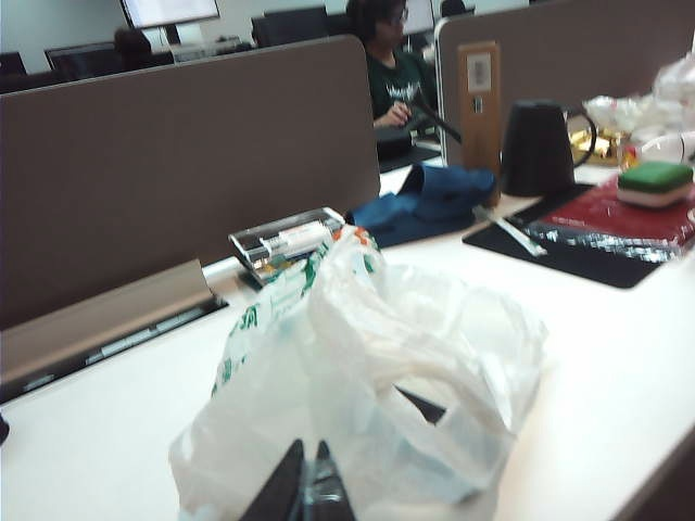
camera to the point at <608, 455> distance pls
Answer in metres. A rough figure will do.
0.42 meters.
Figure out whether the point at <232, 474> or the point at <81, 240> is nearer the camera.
The point at <232, 474>.
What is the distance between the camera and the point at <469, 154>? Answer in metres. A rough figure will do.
0.95 meters.
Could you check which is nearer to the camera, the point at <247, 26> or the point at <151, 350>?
The point at <151, 350>.
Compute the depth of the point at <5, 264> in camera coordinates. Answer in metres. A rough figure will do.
0.68 meters.
